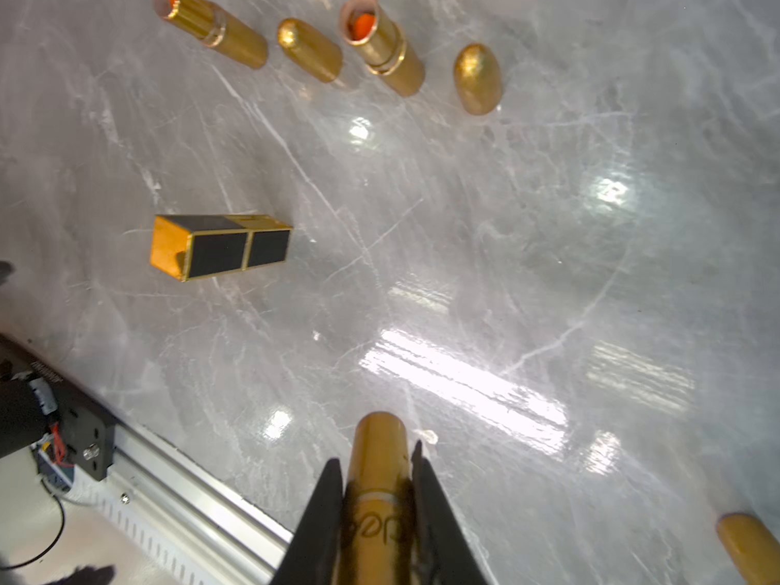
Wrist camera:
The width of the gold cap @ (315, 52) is 1.9 cm.
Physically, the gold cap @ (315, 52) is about 3.7 cm in length.
